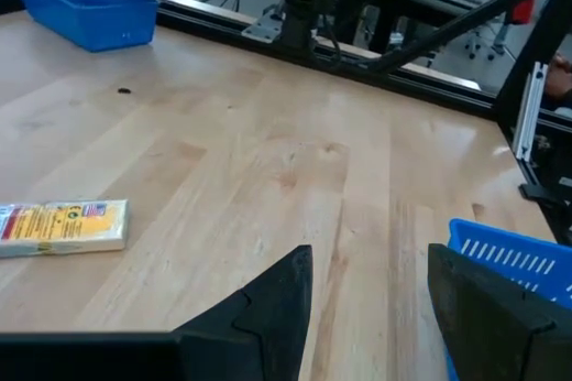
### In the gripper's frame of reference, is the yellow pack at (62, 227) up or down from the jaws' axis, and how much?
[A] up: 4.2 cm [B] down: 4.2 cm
B

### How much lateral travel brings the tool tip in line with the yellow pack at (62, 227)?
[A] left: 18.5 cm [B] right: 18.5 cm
A

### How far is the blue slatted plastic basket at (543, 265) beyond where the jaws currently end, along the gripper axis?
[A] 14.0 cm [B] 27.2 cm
A

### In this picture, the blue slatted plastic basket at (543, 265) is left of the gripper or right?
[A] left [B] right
B

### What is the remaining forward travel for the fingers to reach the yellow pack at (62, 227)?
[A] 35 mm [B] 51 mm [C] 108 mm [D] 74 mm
C

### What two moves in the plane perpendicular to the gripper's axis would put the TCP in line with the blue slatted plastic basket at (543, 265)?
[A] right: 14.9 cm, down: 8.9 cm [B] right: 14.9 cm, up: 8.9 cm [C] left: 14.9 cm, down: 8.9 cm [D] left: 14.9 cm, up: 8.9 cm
A

